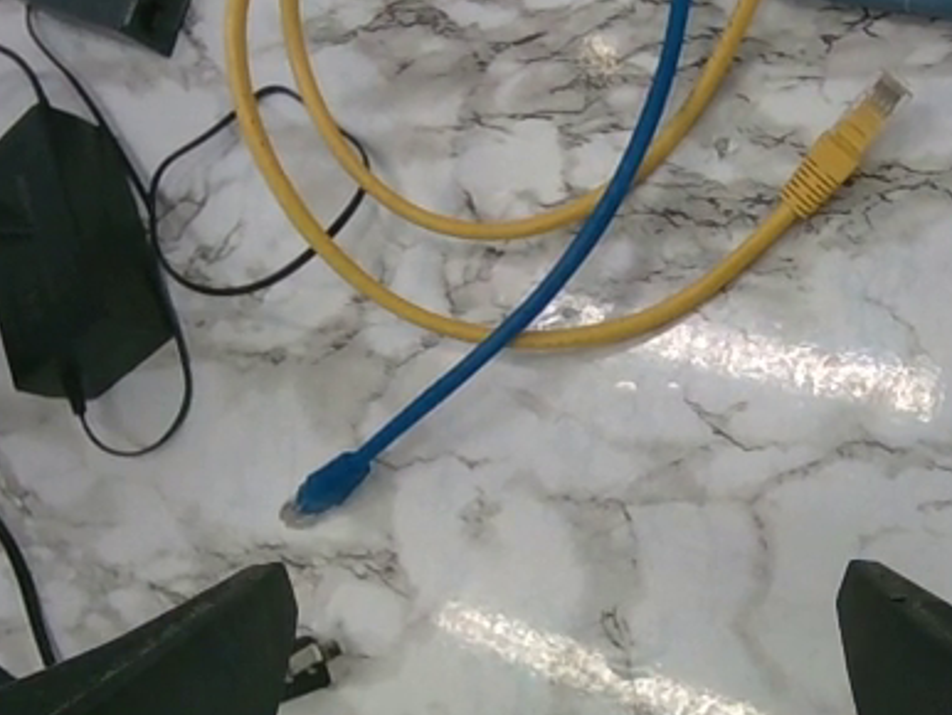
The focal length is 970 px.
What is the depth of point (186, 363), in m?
0.39
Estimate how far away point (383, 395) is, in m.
0.34
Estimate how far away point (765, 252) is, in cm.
28.7
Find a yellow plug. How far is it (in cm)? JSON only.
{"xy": [844, 144], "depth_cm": 26.2}
